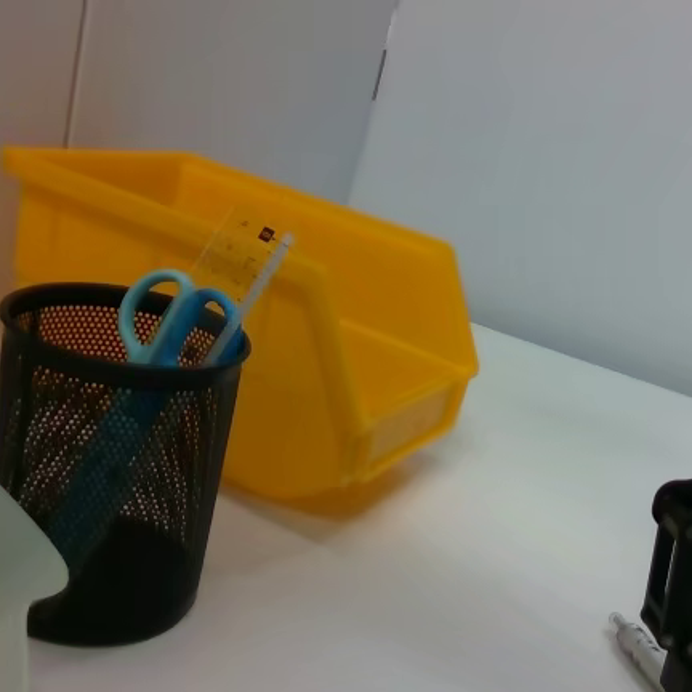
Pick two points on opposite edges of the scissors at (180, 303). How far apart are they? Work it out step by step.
Real span ≈ 3.0 cm
Opposite edges: (180, 271), (180, 353)
Apparent span = 353 - 271 = 82 px
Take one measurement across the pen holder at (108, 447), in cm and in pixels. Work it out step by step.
Real span ≈ 11.2 cm
Opposite edges: (101, 645), (123, 346)
Apparent span = √((123 - 101)² + (645 - 346)²) = 300 px
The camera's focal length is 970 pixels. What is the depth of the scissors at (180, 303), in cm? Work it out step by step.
Depth = focal length × real span / apparent span = 970 × 3.0 / 82 = 35.5 cm
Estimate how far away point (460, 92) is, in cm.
85.2
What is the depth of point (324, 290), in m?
0.41
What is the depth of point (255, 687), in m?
0.34
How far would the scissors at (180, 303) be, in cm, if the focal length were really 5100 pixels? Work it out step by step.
Depth = focal length × real span / apparent span = 5100 × 3.0 / 82 = 186.6 cm
